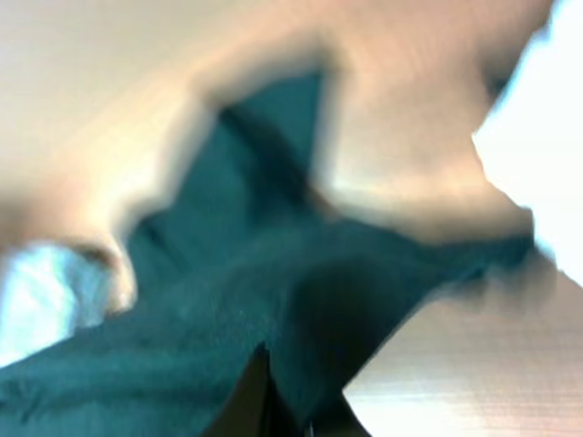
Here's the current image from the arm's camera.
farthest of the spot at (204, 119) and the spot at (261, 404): the spot at (204, 119)
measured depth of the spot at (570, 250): 31.8 cm
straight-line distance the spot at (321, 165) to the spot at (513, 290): 24.1 cm
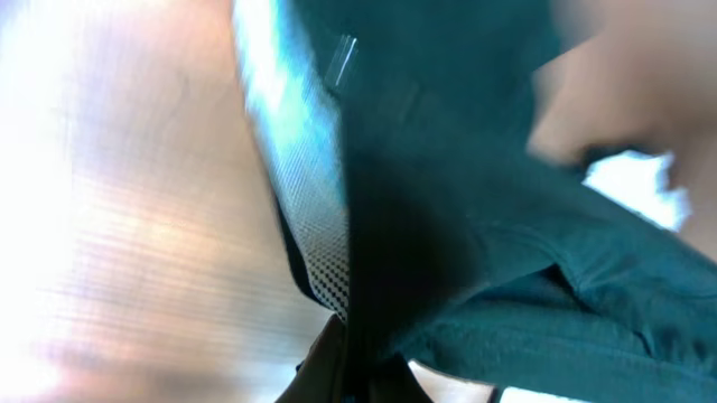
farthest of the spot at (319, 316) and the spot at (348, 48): the spot at (319, 316)
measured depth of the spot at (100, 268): 26.1 cm
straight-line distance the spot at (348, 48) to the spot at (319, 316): 26.1 cm
